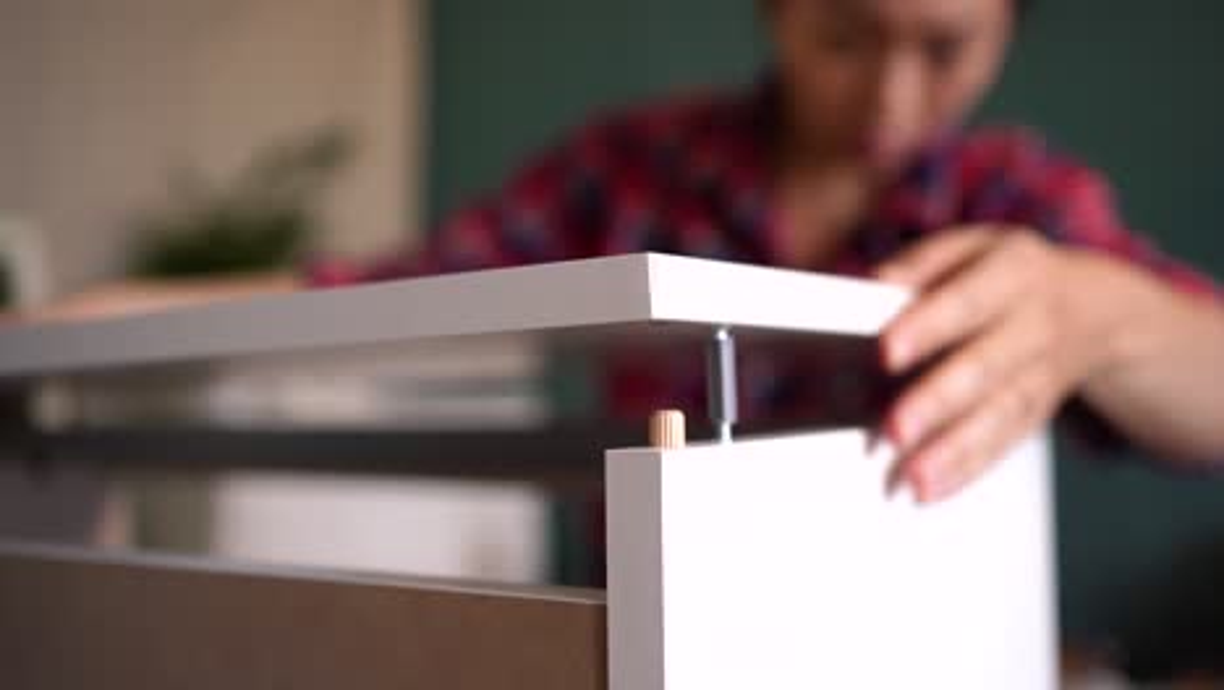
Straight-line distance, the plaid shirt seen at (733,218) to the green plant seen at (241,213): 1.16 m.
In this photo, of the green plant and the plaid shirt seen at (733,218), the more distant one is the green plant.
